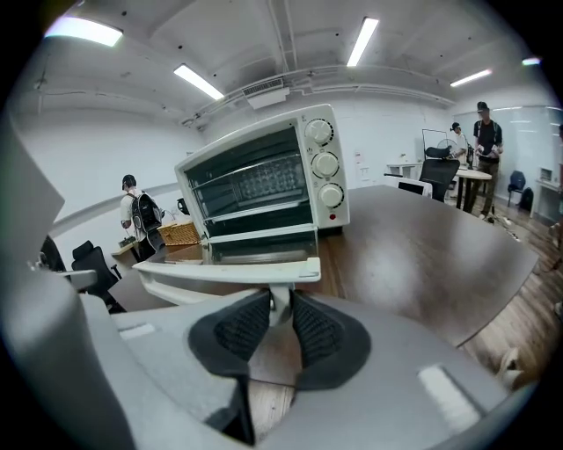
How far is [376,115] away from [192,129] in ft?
16.46

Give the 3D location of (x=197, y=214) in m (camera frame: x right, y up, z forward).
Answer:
(-0.252, 0.034, 0.352)

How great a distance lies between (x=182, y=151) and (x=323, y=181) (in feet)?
12.61

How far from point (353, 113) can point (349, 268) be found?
410.9 cm

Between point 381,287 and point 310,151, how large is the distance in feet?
0.82

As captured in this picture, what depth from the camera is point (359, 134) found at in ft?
8.91

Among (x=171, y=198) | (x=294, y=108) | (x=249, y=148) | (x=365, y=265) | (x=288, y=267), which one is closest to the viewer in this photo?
(x=288, y=267)

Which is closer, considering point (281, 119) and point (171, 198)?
point (281, 119)

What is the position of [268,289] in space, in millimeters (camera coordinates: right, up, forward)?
(-12, -53, 102)

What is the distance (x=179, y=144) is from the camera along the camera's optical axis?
2.43 meters

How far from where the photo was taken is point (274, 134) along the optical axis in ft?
0.80

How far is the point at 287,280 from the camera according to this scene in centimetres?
9.4

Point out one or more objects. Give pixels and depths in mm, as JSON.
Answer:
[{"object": "handle", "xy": [280, 303], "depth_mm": 105}]

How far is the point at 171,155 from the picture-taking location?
2252 millimetres

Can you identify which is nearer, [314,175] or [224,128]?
[314,175]

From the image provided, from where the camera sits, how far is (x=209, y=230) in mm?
377

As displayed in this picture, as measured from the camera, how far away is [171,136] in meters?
2.18

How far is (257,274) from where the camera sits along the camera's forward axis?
10.1 cm
